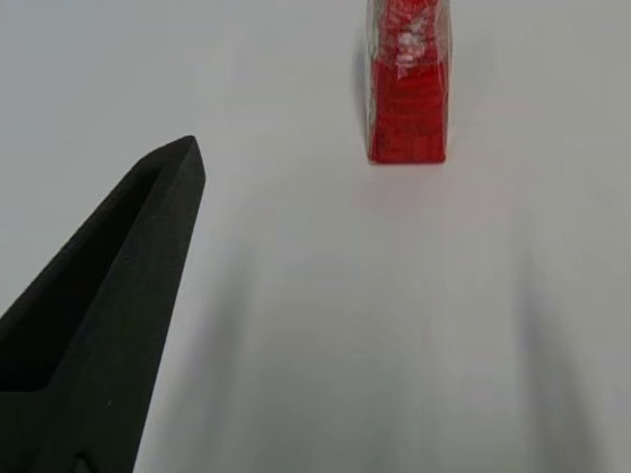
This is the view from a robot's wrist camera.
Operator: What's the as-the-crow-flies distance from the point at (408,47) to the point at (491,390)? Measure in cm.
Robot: around 12.9 cm
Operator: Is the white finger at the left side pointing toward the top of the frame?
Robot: It does point upward, but it's black, not white.
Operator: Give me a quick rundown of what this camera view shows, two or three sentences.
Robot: A pale, smooth surface fills most of the view, with soft grey shadows across it. A red block-like item in clear, shiny wrapping is cut off by the top edge. A dark, tapered piece, probably a gripper finger, comes in from the left.
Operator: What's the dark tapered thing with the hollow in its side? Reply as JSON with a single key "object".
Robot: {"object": "gripper finger"}
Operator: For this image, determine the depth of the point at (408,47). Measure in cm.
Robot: around 27.1 cm
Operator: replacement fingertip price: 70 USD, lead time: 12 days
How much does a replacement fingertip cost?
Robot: A replacement fingertip costs 70 USD.
